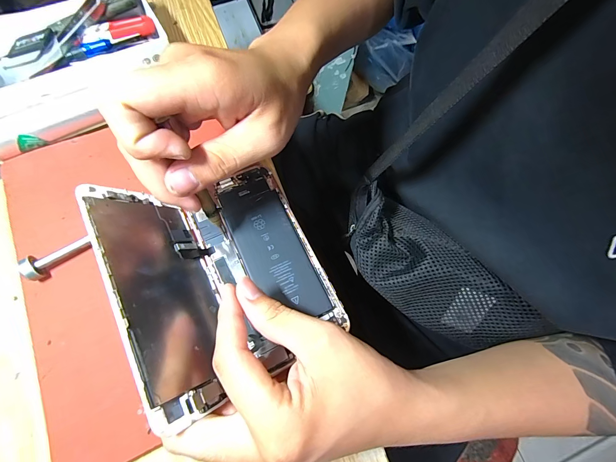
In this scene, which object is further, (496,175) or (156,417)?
(496,175)

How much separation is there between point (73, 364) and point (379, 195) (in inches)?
10.75

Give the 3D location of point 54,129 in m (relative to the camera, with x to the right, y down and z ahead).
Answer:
(-0.211, -0.085, 0.257)

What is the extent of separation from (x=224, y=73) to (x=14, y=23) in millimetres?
272

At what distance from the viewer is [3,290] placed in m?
0.225

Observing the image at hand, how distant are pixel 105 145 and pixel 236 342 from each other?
0.217 meters

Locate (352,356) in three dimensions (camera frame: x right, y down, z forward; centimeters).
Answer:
(2.4, 6.9, 16.8)

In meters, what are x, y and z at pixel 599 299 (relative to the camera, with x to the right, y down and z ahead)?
(0.201, 0.047, 0.213)

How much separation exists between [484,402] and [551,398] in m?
0.062

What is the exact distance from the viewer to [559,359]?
0.785 feet

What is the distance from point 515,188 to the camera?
0.259m

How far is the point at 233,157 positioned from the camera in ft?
0.580

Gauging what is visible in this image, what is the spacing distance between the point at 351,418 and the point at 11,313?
0.247 m

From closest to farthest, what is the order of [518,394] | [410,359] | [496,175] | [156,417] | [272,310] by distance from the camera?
1. [156,417]
2. [272,310]
3. [518,394]
4. [496,175]
5. [410,359]

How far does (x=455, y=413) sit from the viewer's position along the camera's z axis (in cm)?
18.3

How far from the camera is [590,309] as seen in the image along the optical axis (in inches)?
8.53

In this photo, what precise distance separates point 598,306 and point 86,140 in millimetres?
418

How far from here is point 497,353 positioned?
0.252 m

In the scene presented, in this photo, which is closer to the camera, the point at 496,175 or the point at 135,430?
the point at 135,430

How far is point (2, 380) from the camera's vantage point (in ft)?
0.680

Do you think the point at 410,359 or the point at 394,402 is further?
the point at 410,359

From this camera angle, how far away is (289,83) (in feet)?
0.637

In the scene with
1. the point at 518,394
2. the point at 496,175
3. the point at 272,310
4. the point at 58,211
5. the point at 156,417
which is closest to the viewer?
the point at 156,417
